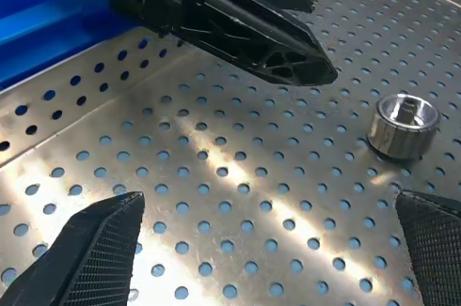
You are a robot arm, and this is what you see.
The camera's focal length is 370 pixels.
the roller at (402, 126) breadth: 3.5 cm
